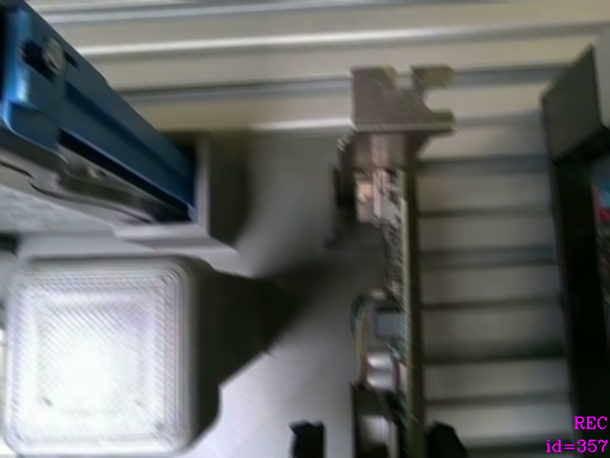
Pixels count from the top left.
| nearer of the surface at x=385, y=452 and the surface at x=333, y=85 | the surface at x=385, y=452 |
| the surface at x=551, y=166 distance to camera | 7.9 inches |
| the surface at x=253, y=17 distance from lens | 9.2 inches |
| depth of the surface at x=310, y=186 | 8.5 inches |
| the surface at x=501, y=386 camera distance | 8.0 inches |
